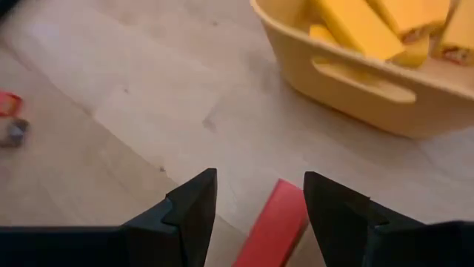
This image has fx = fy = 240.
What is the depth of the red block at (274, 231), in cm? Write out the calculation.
Real size ≈ 2.8 cm
Edge pixels: (255, 221), (297, 244)
Size in pixels = √((297 - 255)² + (244 - 221)²) = 48 px
Depth = focal length · real size / size in pixels = 240 · 2.8 / 48 = 14.0 cm
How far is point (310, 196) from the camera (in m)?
0.097
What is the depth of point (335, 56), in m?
0.103
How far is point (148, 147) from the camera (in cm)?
19.2
